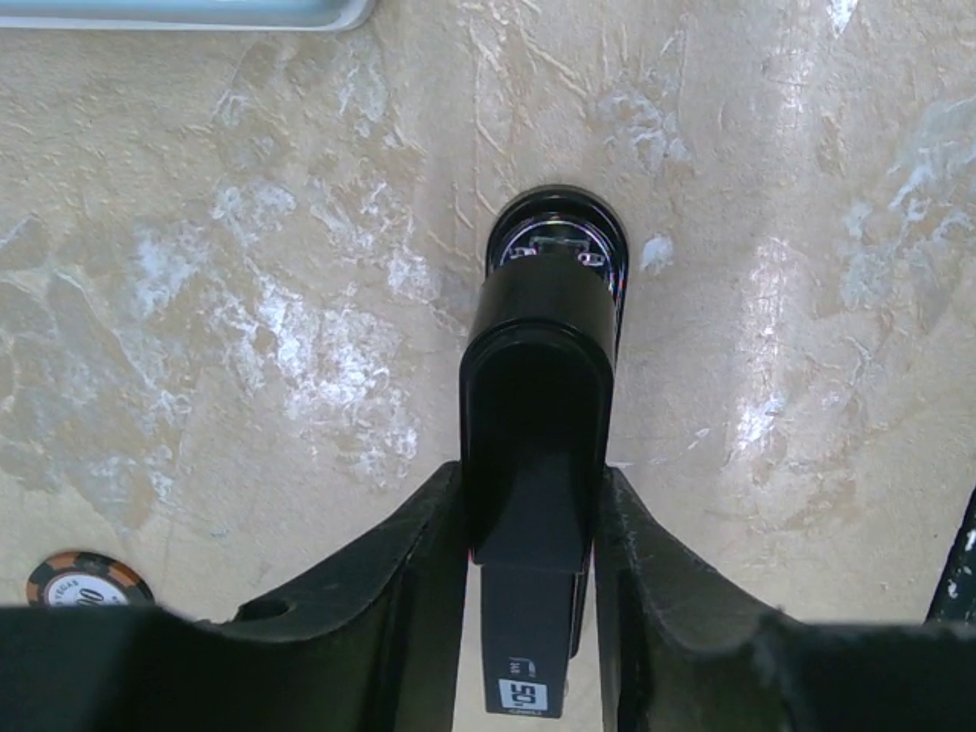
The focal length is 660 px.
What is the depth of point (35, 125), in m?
0.159
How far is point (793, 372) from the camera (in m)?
0.187
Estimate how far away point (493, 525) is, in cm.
13.1
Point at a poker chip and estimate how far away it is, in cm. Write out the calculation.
Location: (80, 578)
Endpoints: (28, 579), (142, 579)
Apparent size = 142 - 28 = 114 px
Physical size ≈ 3.7 cm
Distance from the camera = focal length * physical size / apparent size = 660 * 3.7 / 114 = 21.4 cm
